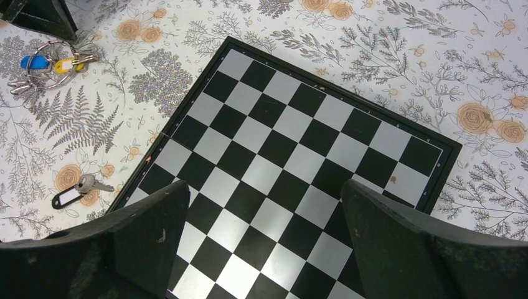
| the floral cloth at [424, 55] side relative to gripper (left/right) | right |
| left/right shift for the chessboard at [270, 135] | 0.5 cm to the right |
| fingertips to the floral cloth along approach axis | 23.6 cm |
